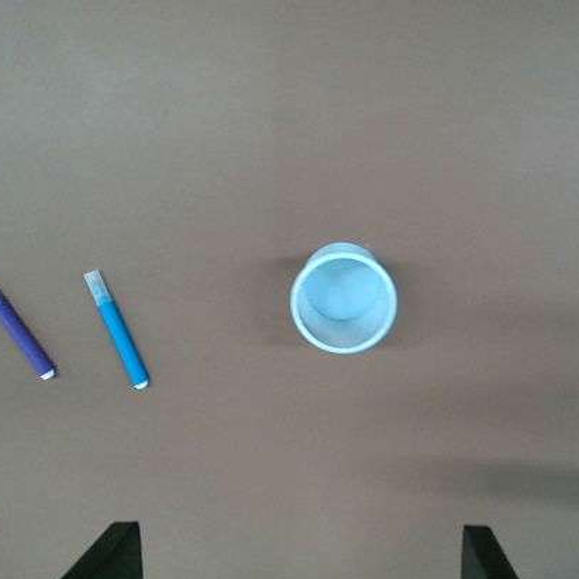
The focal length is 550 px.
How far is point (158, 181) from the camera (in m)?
0.533
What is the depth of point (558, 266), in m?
0.562
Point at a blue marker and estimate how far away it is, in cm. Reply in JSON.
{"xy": [107, 309], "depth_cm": 56.2}
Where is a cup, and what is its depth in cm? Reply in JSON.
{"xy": [343, 292], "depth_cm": 56.3}
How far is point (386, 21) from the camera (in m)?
0.494
